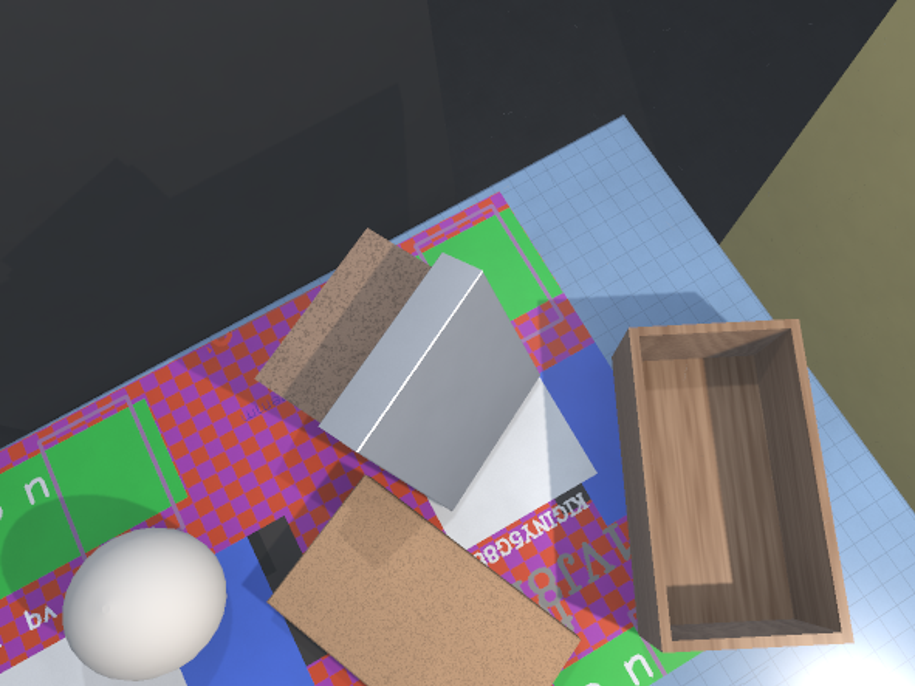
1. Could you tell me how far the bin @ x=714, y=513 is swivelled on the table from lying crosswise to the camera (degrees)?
88 deg
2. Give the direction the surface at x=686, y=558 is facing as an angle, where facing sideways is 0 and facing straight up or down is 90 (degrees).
90 deg
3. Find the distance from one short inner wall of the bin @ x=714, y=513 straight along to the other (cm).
14 cm
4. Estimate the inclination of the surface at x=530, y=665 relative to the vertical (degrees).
90 deg
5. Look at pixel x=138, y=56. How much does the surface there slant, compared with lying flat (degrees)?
90 deg
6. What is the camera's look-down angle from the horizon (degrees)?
73 deg
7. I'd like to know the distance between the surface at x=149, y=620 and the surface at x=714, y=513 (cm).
27 cm
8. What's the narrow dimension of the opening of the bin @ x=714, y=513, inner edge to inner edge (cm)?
7 cm
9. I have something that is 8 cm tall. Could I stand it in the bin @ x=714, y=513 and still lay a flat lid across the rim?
no
